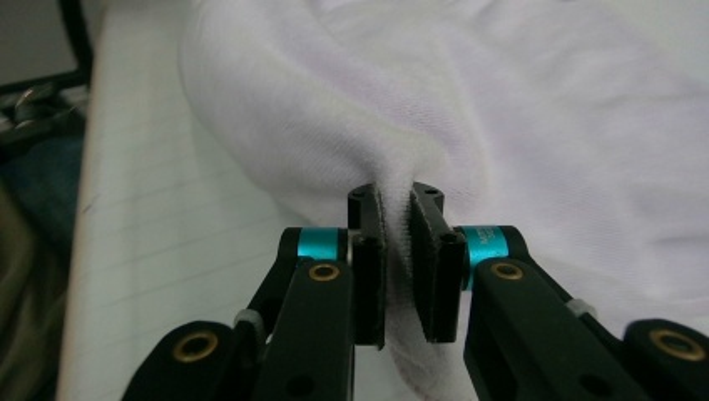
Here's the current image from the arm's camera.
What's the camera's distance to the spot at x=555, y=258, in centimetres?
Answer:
16.9 centimetres.
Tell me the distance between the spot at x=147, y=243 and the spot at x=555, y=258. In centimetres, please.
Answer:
19.8 centimetres.
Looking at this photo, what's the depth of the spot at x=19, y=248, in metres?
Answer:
0.267 metres.
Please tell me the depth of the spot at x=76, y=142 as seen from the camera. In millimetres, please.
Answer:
350 millimetres.
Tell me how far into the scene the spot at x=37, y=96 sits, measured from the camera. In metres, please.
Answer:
0.970 metres.
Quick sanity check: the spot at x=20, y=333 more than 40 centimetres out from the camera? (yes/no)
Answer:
No.
